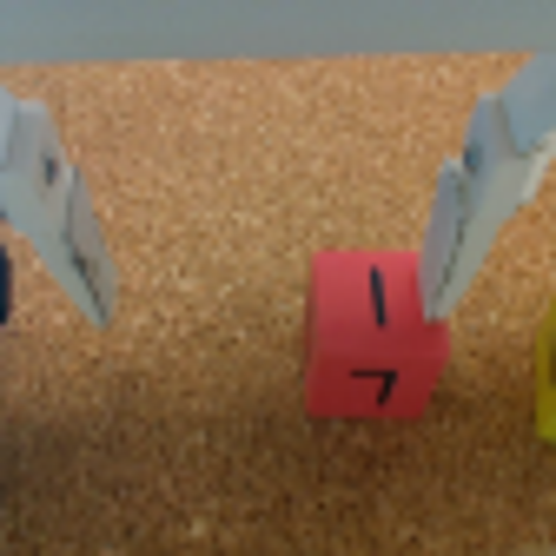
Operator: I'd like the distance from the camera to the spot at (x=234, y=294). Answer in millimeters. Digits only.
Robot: 229
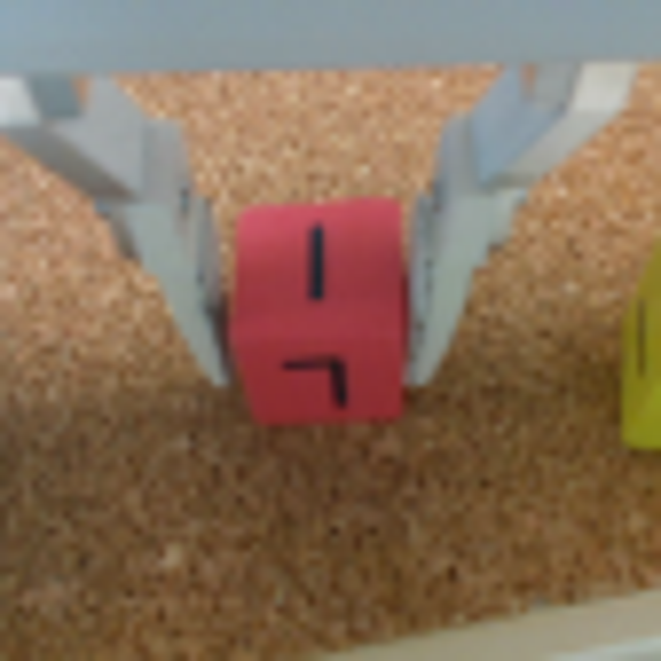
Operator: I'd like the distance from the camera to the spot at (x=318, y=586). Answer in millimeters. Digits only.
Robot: 164
